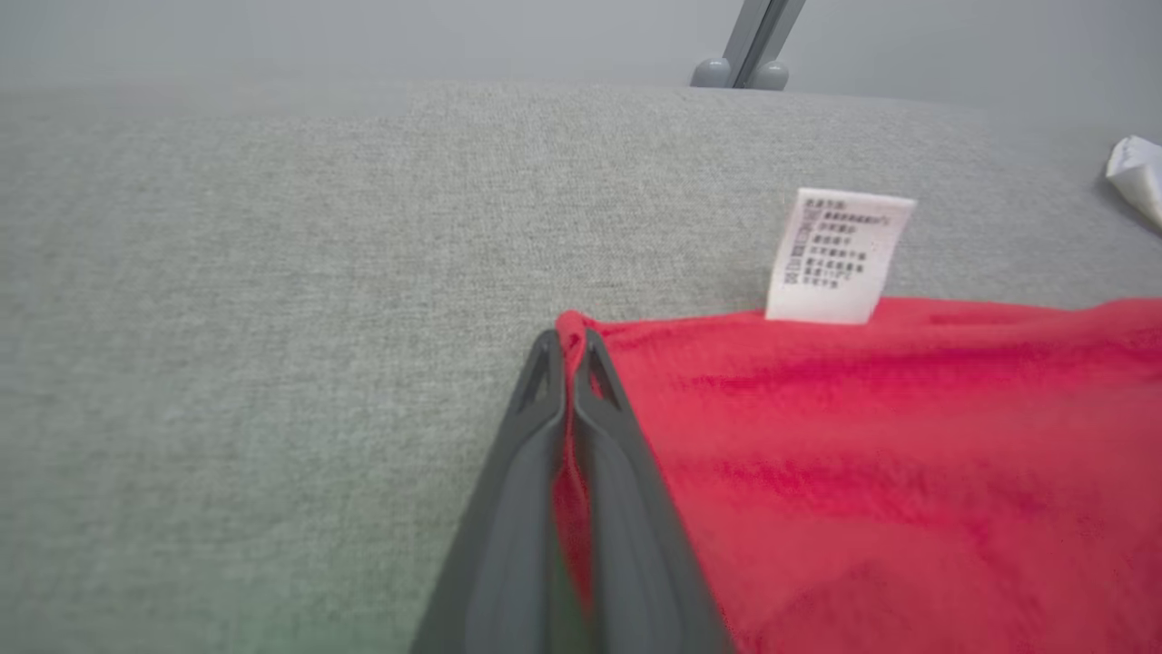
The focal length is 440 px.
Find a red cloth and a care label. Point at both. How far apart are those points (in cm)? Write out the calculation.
Red cloth: pixel (910, 457), depth ≈ 9.3 cm
Care label: pixel (817, 262), depth ≈ 10.7 cm
Difference in the image plane ≈ 4.5 cm
Depth difference = 10.7 - 9.3 = 1.4 cm
Total distance = sqrt(difference in the image plane^2 + depth difference^2) = sqrt(4.5^2 + 1.4^2) = 4.7 cm
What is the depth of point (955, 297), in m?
0.128
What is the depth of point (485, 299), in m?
0.112
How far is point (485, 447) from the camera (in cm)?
9.1
